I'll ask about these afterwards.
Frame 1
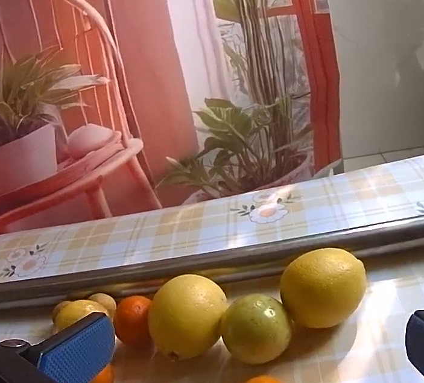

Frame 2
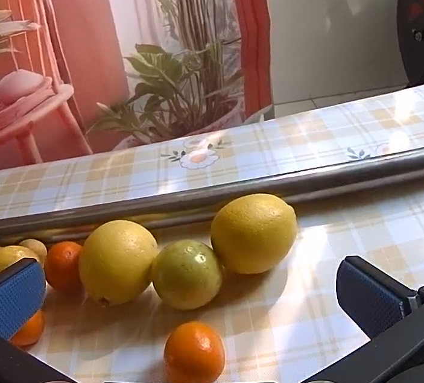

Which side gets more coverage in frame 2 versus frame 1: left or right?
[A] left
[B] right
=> B
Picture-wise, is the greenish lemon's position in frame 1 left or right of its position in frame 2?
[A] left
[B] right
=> B
